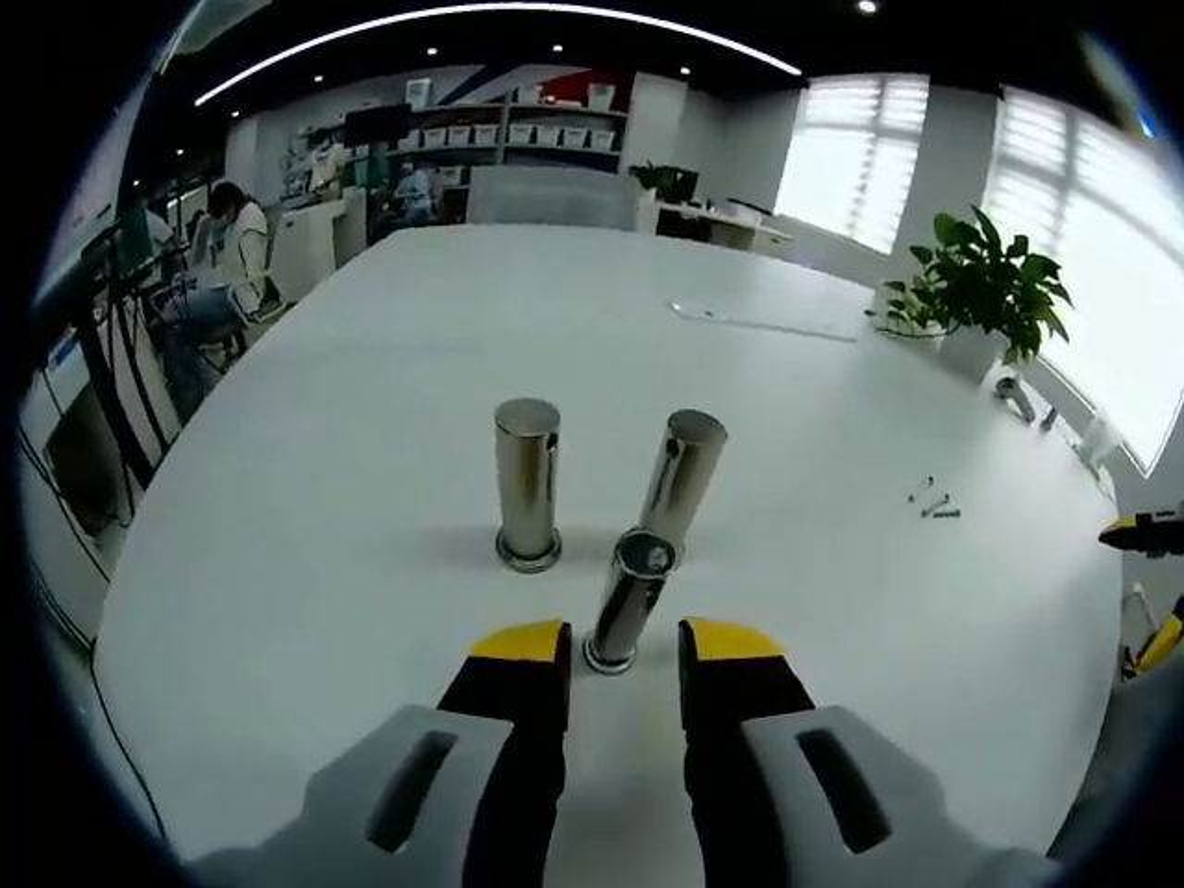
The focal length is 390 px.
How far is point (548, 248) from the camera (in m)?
0.57
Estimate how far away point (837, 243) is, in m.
2.55
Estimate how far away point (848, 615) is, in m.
0.14
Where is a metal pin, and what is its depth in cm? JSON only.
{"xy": [528, 544], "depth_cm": 14.1}
